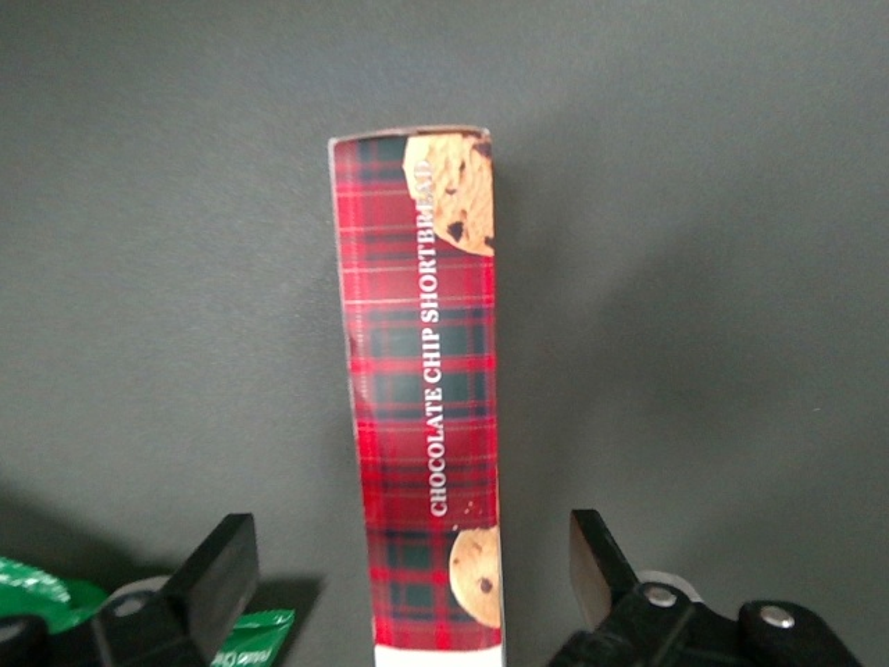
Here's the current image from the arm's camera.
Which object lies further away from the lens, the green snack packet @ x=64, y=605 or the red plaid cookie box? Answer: It's the green snack packet.
